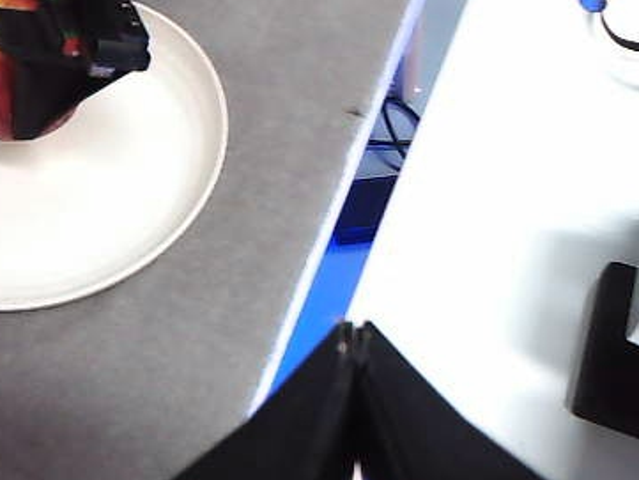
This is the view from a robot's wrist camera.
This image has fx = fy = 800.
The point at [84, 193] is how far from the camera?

43.8 centimeters

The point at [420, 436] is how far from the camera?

9.2 centimeters

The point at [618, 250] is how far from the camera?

44.8 centimeters

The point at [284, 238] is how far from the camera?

43.9 centimeters

